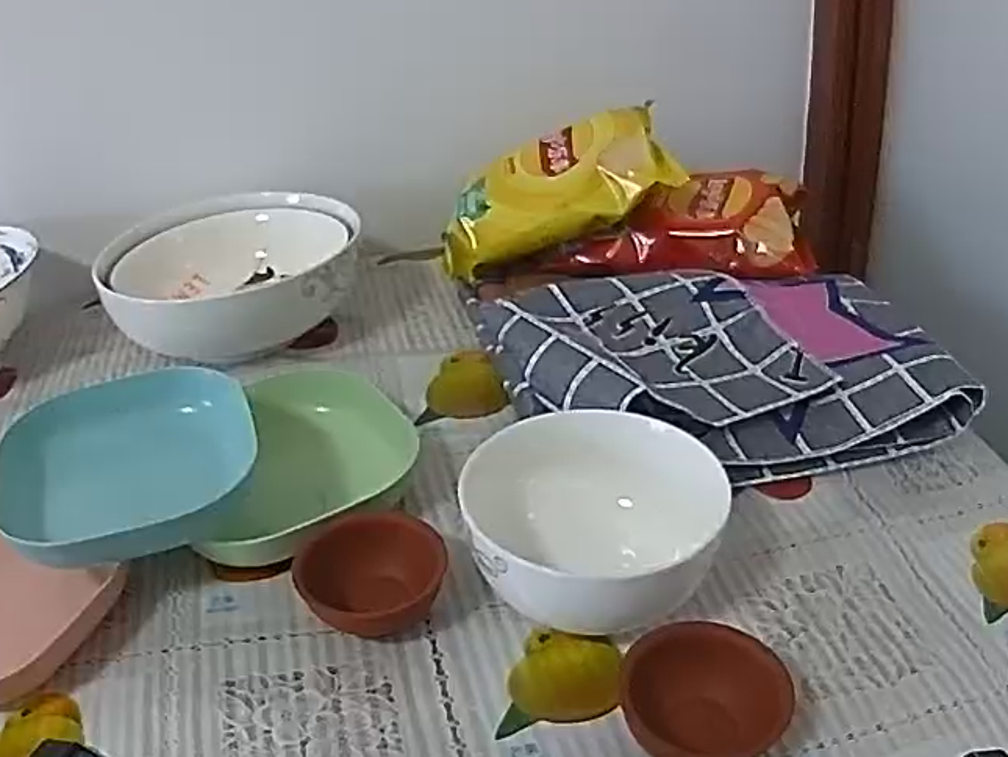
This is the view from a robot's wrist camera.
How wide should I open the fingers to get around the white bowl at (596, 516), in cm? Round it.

Around 12 cm.

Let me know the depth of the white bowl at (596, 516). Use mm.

Around 475 mm.

